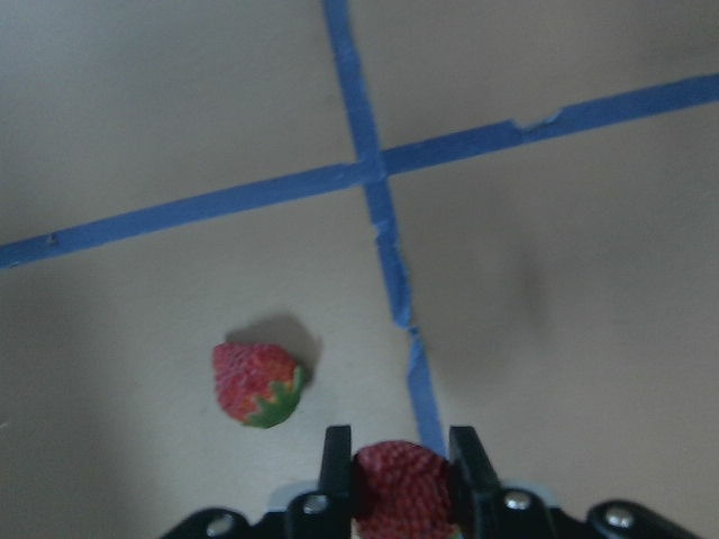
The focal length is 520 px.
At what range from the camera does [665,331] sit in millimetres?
190

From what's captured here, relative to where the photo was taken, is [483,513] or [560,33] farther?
[560,33]

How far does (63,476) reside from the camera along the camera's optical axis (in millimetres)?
231

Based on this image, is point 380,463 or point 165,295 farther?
point 165,295

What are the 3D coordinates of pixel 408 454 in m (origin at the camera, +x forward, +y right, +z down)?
(0.139, 0.013, 0.049)

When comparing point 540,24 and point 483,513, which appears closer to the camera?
point 483,513

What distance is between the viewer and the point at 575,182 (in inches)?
7.38

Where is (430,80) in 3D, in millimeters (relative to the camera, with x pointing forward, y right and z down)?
(190, 25, -70)

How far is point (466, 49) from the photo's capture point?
18.7cm

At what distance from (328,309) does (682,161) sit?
13.8cm

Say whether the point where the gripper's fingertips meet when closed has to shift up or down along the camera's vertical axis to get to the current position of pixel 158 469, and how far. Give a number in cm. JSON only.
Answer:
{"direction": "down", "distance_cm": 2.8}

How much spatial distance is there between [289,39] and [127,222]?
0.10 meters

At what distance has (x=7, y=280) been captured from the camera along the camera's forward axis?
0.732 ft

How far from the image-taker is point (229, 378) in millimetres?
187

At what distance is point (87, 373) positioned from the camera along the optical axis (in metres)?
0.22

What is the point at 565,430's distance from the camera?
199mm

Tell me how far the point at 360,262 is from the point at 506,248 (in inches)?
2.16

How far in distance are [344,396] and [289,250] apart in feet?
0.20

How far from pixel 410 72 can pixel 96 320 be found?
16.3cm

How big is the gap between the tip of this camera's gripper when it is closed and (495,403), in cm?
5.7

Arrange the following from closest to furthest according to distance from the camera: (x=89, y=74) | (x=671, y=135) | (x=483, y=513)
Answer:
(x=483, y=513)
(x=671, y=135)
(x=89, y=74)

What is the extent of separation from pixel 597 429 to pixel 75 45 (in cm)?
25.2

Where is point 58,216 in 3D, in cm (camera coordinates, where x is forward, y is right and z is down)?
(21.6, -12.5, -2.3)

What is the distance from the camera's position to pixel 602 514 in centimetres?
10.5

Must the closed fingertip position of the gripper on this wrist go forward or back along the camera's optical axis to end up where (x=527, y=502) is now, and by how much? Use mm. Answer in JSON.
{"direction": "back", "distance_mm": 49}

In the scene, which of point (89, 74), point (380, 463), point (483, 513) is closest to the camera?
point (483, 513)

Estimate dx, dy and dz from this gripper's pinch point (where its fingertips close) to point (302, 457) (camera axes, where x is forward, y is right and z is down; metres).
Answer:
(0.054, -0.036, 0.019)
